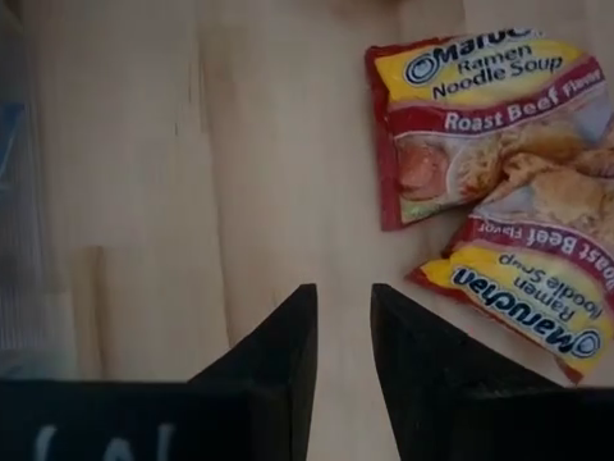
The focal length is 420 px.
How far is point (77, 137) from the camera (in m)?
0.26
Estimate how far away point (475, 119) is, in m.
0.23
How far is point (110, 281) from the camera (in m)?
0.25
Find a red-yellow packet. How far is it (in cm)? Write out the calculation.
Pixel: (560, 261)
Edges: (511, 329), (604, 181)
Apparent size = sqrt((604 - 511)^2 + (329 - 181)^2) = 175 px
Physical size: about 9.9 cm
Distance = focal length * physical size / apparent size = 420 * 9.9 / 175 = 23.8 cm
